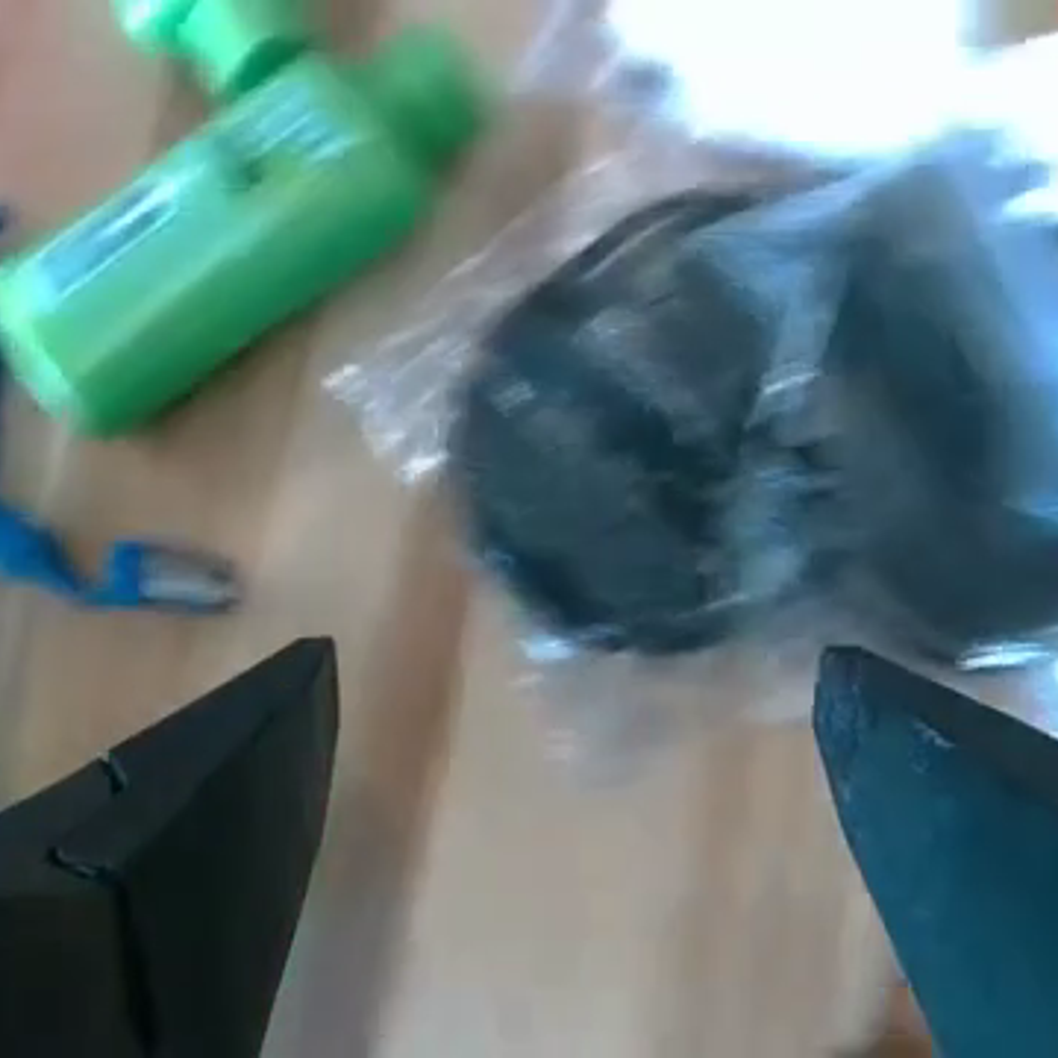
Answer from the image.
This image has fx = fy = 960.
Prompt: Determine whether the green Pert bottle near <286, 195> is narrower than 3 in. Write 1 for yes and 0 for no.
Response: 1

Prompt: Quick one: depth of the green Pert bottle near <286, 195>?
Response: 0.172 m

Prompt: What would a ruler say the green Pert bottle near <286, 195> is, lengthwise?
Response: 0.101 m

